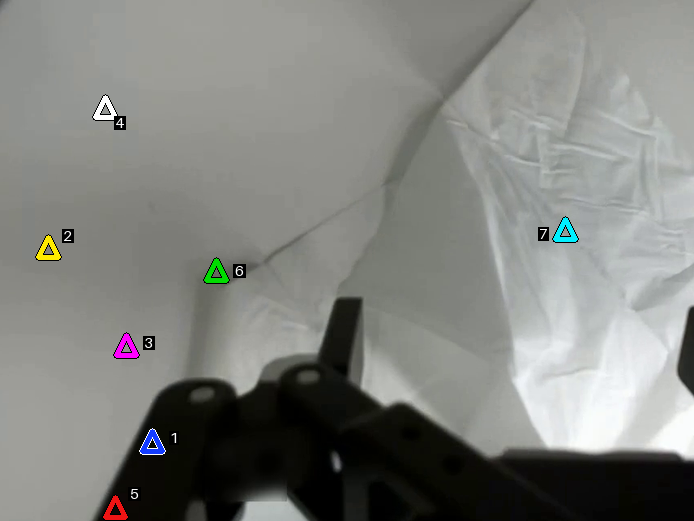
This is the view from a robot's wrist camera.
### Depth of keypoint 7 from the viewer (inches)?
11.4

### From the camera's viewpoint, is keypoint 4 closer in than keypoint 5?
no

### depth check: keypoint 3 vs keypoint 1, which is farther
keypoint 3

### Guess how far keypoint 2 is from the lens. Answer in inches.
8.9

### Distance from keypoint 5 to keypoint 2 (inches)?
6.5

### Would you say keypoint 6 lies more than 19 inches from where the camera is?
no

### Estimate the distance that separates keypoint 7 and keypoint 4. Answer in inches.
8.3

